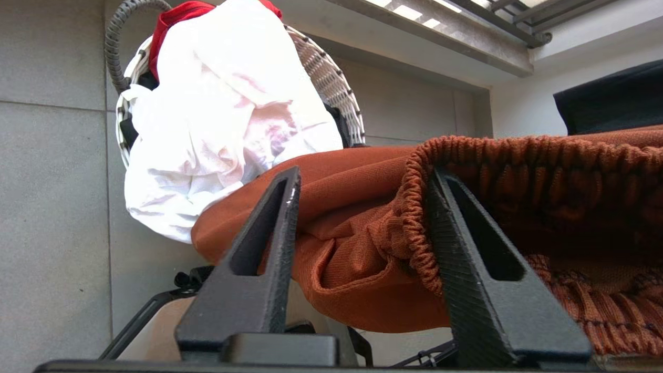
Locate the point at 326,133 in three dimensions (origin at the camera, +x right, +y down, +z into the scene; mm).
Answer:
(-8, -83, 537)

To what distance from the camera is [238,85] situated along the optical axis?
0.449m

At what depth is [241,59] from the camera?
450mm

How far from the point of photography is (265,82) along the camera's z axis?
46.7 cm

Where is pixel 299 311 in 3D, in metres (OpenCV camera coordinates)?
(-0.065, 0.251, 0.677)

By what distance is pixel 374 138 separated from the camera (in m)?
1.285

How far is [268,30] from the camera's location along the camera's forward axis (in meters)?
0.474

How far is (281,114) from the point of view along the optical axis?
500 millimetres

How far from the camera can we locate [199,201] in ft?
1.510

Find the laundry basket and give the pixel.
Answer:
(332, 86)

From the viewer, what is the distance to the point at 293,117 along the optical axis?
508 mm
